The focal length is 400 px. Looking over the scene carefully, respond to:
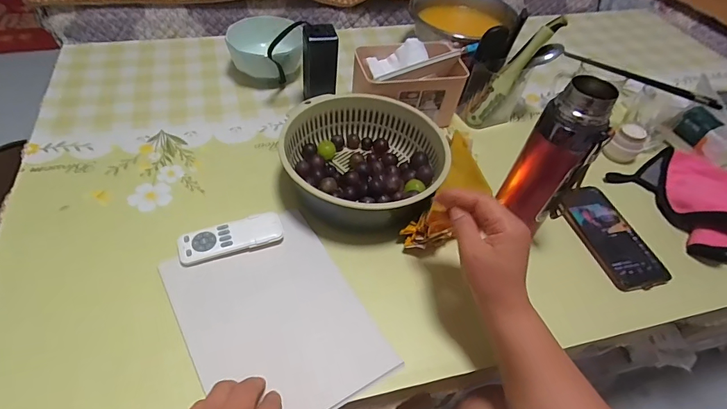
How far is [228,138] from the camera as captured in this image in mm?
632

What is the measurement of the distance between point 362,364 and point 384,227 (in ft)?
0.602

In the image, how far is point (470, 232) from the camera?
385mm

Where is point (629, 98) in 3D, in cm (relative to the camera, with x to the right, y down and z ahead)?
(45.3, -18.0, 71.6)

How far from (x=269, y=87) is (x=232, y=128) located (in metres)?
0.142

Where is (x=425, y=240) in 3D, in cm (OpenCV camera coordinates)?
(7.7, 4.5, 50.0)

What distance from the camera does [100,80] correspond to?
2.278ft

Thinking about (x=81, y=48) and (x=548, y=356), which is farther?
(x=81, y=48)

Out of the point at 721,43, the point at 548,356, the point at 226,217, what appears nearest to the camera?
the point at 548,356

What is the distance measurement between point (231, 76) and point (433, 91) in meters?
0.378

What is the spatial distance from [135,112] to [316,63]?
31.4cm

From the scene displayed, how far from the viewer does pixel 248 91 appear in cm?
72.1

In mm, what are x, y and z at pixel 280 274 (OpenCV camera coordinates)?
(-101, 85, 474)

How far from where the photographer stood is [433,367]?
0.420 meters

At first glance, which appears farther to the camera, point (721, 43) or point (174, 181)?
point (721, 43)

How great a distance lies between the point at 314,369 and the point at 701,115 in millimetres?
724

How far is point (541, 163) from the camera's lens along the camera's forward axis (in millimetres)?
464

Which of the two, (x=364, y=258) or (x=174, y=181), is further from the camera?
(x=174, y=181)

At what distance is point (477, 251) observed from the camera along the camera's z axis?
1.225 ft

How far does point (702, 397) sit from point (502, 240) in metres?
0.955

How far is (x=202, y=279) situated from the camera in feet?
1.483

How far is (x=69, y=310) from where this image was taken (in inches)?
16.16

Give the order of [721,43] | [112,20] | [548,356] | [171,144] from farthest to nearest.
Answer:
[721,43], [112,20], [171,144], [548,356]
